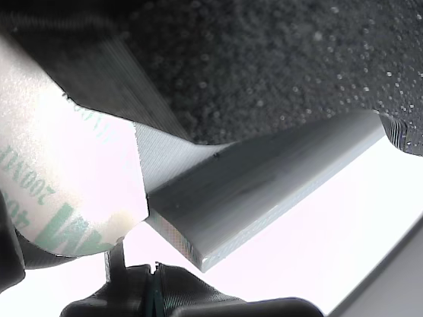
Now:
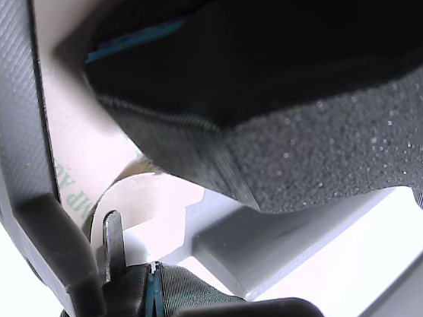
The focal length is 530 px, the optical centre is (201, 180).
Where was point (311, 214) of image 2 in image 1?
[276, 170]
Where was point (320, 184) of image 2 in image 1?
[260, 102]
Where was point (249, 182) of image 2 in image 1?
[167, 97]
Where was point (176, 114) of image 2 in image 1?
[70, 17]
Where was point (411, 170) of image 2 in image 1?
[374, 86]
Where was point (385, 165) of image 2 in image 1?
[339, 76]
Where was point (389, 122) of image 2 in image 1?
[335, 9]
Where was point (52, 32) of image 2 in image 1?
out of view
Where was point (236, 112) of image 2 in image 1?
out of view
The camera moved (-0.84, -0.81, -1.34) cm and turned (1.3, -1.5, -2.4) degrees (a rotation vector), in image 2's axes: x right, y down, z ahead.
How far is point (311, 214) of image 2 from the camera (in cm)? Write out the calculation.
Match in image 1: (276, 170)
Lens distortion: small
Corrected for the turn = (276, 170) rotated by (-1.3, 1.5, 2.4) degrees = (290, 185)
Shift in y = 185 - 214 = -29 px
Pixels from centre = 185 - 180 = 5 px
Depth = (focal length × move down - pixels from centre × move ahead) / shift = (530 × (-0.81) - 5 × (-1.34)) / (-29) = (-429.3 - (-6.7)) / (-29) = -422.6 / (-29) = 14.6 cm
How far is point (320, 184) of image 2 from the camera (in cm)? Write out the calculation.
Match in image 1: (260, 102)
Lens distortion: small
Corrected for the turn = (260, 102) rotated by (-1.3, 1.5, 2.4) degrees = (277, 117)
Shift in y = 117 - 184 = -67 px
Pixels from centre = 117 - 180 = -63 px
Depth = (focal length × move down - pixels from centre × move ahead) / shift = (530 × (-0.81) - (-63) × (-1.34)) / (-67) = (-429.3 - 84.42) / (-67) = -513.72 / (-67) = 7.7 cm
